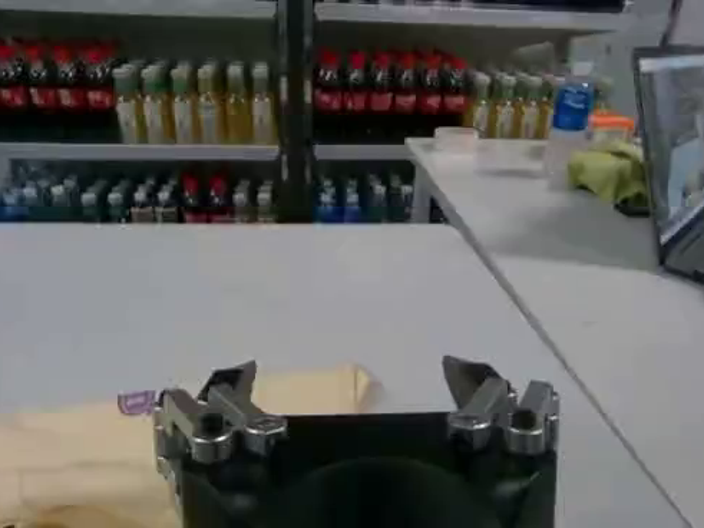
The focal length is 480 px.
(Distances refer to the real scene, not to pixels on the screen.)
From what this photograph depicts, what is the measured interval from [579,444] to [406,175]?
4.308 ft

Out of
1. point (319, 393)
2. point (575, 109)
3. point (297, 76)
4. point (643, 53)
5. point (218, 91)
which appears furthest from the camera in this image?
point (218, 91)

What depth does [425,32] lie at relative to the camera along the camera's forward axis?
1.543 meters

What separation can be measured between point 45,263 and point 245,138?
0.897 m

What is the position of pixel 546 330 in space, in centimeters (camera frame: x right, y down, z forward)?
(18.2, 6.2, 44.5)

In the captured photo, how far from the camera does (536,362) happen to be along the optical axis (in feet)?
1.315

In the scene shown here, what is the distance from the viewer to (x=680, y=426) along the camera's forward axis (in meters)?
0.341

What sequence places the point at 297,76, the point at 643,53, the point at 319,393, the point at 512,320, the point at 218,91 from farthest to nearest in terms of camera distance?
the point at 218,91 > the point at 297,76 > the point at 643,53 > the point at 512,320 > the point at 319,393

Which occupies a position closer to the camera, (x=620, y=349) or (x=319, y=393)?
(x=319, y=393)

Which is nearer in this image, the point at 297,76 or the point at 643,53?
the point at 643,53

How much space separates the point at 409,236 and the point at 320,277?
0.170 meters

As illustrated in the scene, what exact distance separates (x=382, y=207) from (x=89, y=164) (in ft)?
3.134

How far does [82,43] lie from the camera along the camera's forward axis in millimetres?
1325

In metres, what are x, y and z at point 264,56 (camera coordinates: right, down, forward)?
(-0.288, -0.680, 1.563)

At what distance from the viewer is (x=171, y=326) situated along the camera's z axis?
422 millimetres

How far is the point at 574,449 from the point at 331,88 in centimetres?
118.8

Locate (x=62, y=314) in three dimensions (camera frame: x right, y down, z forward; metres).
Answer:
(-0.269, 0.047, 0.430)

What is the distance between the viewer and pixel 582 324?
459 mm

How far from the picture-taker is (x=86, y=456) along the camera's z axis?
0.288 m

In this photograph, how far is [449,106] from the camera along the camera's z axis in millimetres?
1372

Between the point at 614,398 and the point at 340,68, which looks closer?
the point at 614,398

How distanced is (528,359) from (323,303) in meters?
0.195

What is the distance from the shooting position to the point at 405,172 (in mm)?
1577
